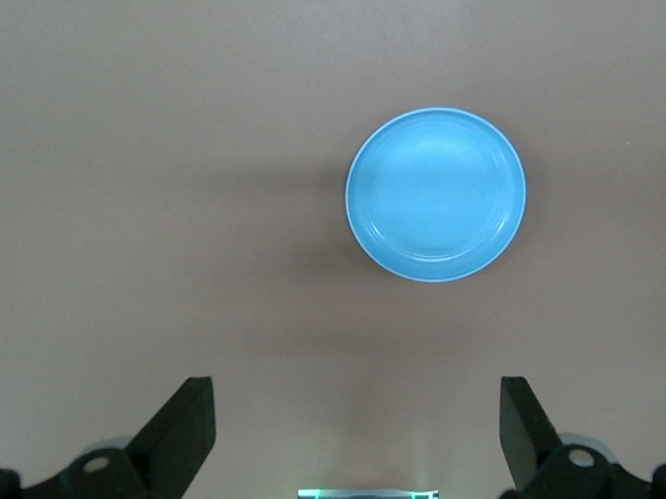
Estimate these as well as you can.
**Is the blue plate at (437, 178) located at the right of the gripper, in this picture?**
yes

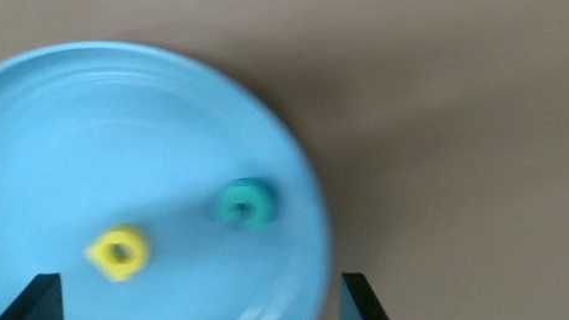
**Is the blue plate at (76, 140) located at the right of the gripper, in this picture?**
no

